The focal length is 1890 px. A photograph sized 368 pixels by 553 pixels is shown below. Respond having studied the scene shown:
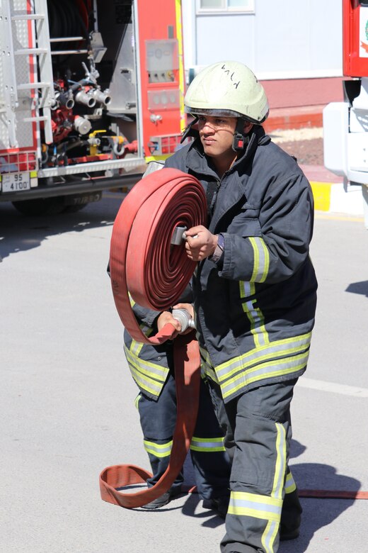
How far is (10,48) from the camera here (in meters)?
17.3

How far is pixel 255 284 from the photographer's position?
6290 mm

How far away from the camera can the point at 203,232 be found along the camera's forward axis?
5.92 m

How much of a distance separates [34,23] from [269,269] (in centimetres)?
1239

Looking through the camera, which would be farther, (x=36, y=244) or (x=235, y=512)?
(x=36, y=244)

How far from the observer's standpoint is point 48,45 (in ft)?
59.5

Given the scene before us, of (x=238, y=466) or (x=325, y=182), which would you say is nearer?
(x=238, y=466)

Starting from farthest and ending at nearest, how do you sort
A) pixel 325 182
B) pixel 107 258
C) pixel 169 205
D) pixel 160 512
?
pixel 325 182, pixel 107 258, pixel 160 512, pixel 169 205

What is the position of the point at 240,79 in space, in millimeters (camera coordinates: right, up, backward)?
(184, 642, -6178)

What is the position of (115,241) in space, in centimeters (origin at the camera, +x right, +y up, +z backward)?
(-22, 11, -617)

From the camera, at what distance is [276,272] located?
600 centimetres

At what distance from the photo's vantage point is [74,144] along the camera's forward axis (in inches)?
790

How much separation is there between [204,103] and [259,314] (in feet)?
2.38

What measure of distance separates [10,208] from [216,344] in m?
16.5

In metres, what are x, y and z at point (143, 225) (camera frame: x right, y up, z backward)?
(-0.13, 0.16, -6.04)

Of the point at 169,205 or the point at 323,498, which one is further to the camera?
the point at 323,498

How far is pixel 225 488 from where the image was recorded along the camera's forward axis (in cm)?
743

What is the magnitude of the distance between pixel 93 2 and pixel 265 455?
15081mm

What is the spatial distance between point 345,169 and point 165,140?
6537mm

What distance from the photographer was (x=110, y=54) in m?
21.3

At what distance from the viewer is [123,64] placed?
21028 mm

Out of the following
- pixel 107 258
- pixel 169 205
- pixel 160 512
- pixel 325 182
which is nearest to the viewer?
pixel 169 205

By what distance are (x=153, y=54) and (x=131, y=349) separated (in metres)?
12.8
